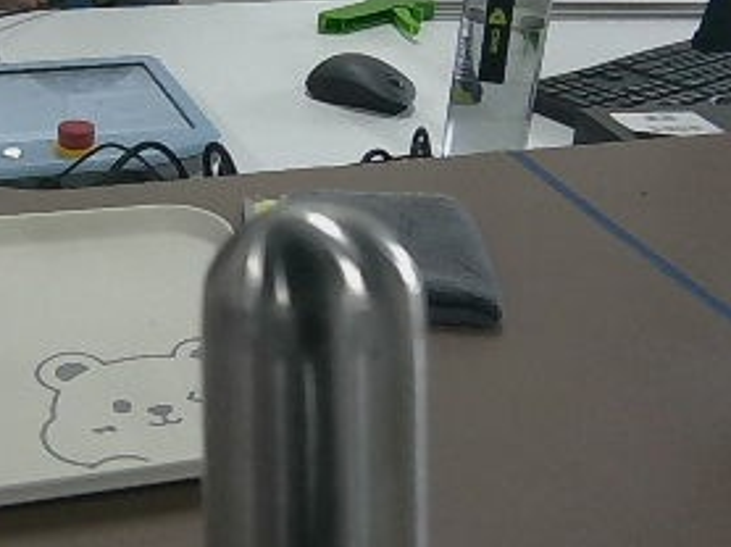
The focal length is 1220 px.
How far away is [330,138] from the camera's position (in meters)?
1.10

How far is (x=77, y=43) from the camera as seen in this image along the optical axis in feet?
4.13

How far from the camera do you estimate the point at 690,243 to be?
2.403ft

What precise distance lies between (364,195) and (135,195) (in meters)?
0.13

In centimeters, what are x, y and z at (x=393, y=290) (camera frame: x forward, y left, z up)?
(11.0, -0.2, -0.1)

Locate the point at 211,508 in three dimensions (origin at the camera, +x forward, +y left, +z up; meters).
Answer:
(0.115, 0.014, -0.022)

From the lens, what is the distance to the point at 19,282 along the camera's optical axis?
59.7 cm

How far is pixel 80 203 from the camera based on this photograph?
68.6 cm

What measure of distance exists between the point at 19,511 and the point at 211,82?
78.9cm

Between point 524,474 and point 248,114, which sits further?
point 248,114

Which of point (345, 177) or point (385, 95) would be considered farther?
point (385, 95)

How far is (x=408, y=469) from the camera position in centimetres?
11.2

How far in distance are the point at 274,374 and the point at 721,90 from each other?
124.5 cm

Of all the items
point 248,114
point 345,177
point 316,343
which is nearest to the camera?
point 316,343

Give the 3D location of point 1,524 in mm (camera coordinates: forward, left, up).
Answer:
(445, 133, -92)

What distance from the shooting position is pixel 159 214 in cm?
66.6

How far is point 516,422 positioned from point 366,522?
0.45 meters

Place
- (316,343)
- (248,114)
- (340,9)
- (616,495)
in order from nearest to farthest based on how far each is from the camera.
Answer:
(316,343)
(616,495)
(248,114)
(340,9)

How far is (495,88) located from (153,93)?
305 mm

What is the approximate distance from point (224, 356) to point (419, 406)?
0.02 metres

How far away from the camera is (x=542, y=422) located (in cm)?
55.0

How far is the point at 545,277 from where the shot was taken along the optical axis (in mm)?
674

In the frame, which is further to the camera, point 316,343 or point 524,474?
point 524,474
